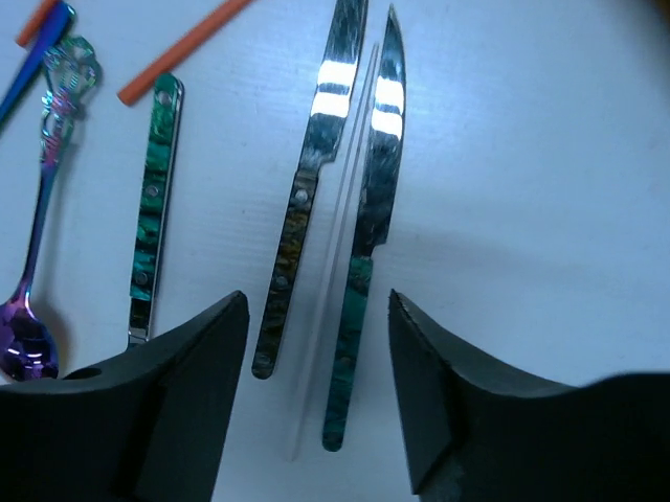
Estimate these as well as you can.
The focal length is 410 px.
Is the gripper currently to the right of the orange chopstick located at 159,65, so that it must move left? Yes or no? Yes.
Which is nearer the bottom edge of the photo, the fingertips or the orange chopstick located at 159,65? The fingertips.
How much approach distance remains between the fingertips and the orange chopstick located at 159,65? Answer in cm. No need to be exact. 12cm.
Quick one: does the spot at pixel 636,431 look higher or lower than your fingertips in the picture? Lower.
